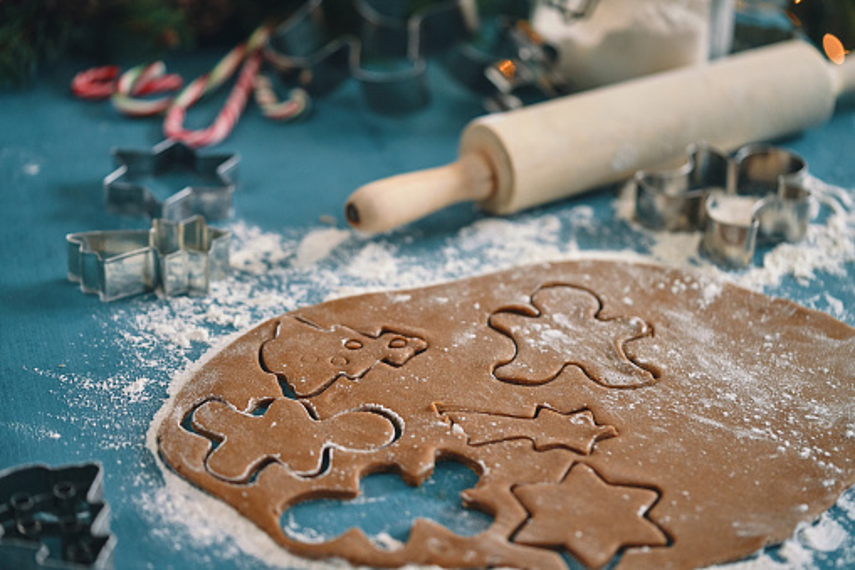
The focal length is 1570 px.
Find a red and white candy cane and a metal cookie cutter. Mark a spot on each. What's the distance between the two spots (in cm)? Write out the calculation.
Red and white candy cane: pixel (210, 86), depth ~ 91.7 cm
Metal cookie cutter: pixel (729, 200), depth ~ 82.2 cm
Difference across the image ~ 29.3 cm
Depth difference = 91.7 - 82.2 = 9.5 cm
Total distance = sqrt(difference across the image**2 + depth difference**2) = sqrt(29.3**2 + 9.5**2) = 30.8 cm
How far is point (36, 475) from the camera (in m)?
0.610
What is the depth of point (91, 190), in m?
0.824
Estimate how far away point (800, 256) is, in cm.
77.4
